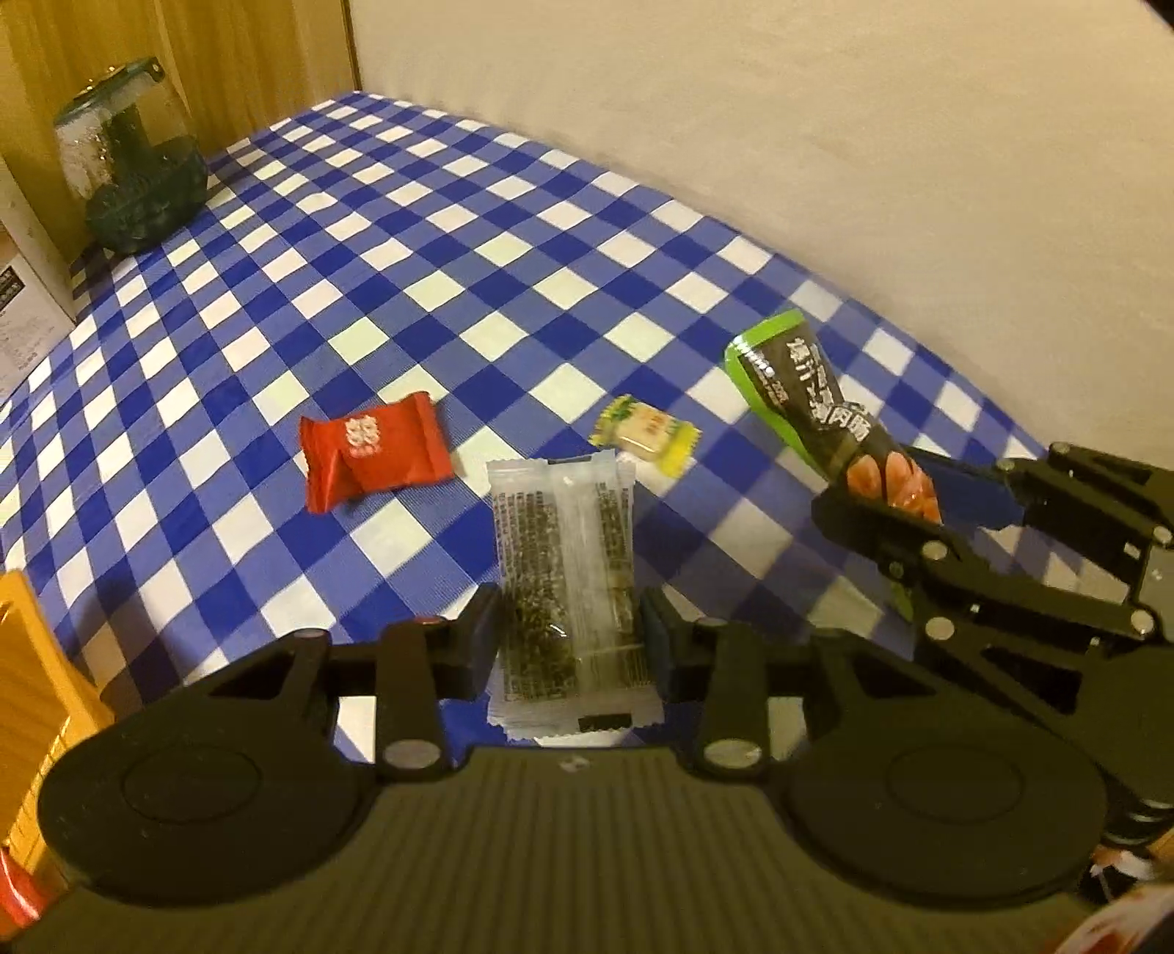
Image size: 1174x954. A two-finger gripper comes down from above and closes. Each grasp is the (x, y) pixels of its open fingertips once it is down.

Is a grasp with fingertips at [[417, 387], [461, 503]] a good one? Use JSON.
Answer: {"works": false, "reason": "slips"}

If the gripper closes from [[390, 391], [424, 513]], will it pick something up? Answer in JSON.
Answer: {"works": true}

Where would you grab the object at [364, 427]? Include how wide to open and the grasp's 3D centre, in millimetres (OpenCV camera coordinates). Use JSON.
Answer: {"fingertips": [[357, 401], [385, 544]], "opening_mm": 80, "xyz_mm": [-92, 1, 237]}

